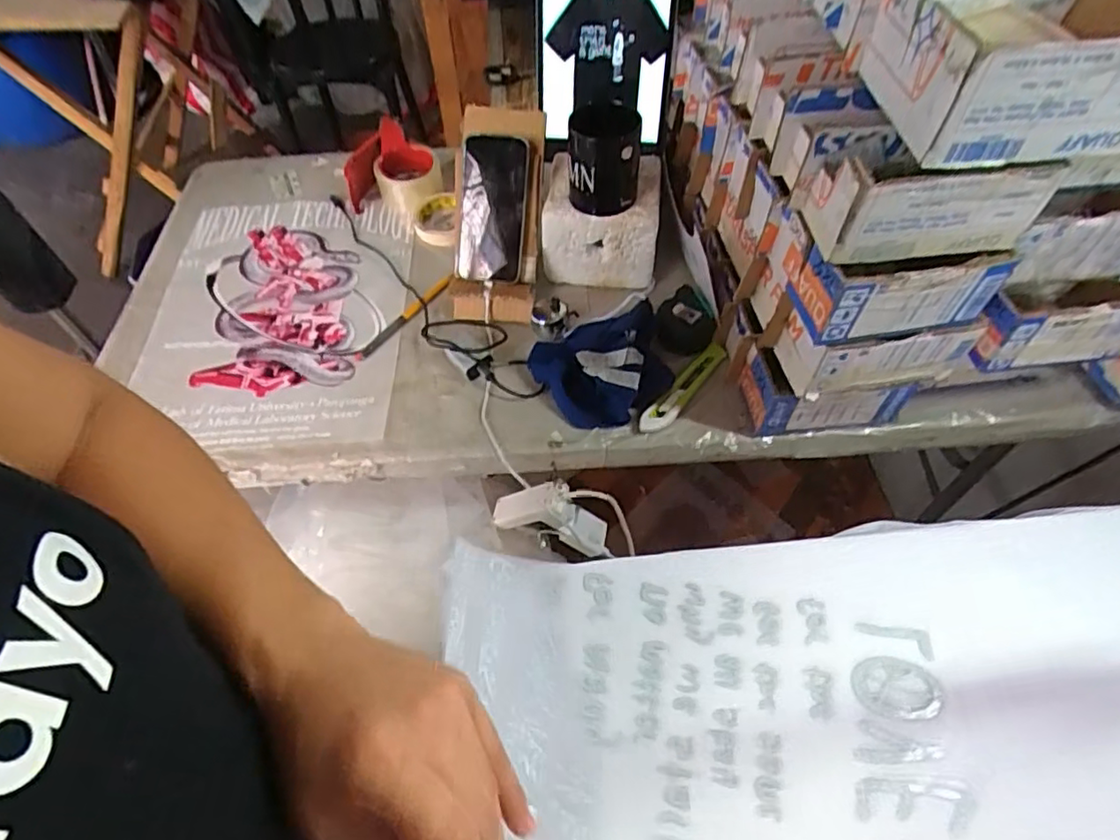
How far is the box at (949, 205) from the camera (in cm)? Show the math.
Edges: (800, 210), (1043, 210)
Actual size across the line of sight ≈ 18.4 cm
Size in pixels = 1043 − 800 = 243 px
Focal length ≈ 620 px
Depth = focal length × actual size ÷ size in pixels = 620 × 18.4 ÷ 243 = 46.9 cm
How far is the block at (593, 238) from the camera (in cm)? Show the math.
Edges: (641, 156), (641, 290)
Actual size across the line of sight ≈ 17.4 cm
Size in pixels = 290 − 156 = 134 px
Depth = focal length × actual size ÷ size in pixels = 620 × 17.4 ÷ 134 = 80.5 cm
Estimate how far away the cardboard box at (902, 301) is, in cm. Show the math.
Edges: (787, 287), (998, 292)
Actual size across the line of sight ≈ 18.1 cm
Size in pixels = √((998 − 787)² + (292 − 287)²) = 211 px
Depth = focal length × actual size ÷ size in pixels = 620 × 18.1 ÷ 211 = 53.2 cm
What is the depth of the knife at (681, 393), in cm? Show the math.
Edges: (724, 348), (642, 433)
Actual size across the line of sight ≈ 13.2 cm
Size in pixels = √((724 − 642)² + (433 − 348)²) = 118 px
Depth = focal length × actual size ÷ size in pixels = 620 × 13.2 ÷ 118 = 69.4 cm
